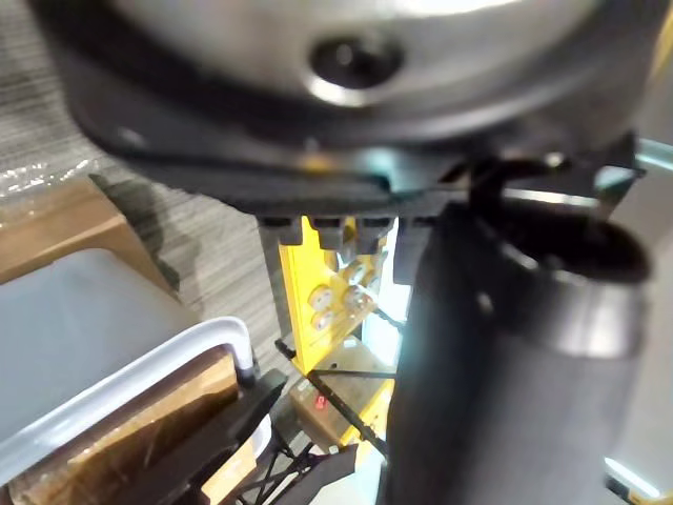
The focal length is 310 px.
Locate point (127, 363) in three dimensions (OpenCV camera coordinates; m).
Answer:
(-0.230, 0.098, 0.326)

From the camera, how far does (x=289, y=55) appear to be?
41 mm

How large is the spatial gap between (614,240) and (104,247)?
2.070 feet

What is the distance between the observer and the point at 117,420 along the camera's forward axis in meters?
0.31

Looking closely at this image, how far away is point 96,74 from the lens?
0.04 meters

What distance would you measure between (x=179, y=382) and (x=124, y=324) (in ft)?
0.32

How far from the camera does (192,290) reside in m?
1.00

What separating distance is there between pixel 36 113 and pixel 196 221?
39.1 cm

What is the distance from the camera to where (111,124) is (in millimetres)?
44

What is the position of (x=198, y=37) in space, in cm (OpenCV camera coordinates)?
(-1.9, -2.9, 3.9)

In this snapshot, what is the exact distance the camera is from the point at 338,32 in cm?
3.9

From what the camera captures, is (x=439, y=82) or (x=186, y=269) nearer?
(x=439, y=82)

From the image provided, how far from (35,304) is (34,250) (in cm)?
11.1

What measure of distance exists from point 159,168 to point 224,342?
363mm

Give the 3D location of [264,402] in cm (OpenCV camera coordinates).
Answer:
(-12.0, 18.6, 44.0)

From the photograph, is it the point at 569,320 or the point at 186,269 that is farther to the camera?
the point at 186,269

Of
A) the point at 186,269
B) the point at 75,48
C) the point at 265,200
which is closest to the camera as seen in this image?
the point at 75,48

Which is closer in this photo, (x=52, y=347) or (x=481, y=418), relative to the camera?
(x=481, y=418)

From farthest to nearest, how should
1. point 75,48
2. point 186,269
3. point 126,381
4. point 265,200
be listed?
point 186,269 → point 126,381 → point 265,200 → point 75,48

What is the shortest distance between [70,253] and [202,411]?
1.076 ft

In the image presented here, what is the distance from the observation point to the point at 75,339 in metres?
0.36

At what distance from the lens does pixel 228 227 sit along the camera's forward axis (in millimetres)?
979

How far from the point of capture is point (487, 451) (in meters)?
0.05
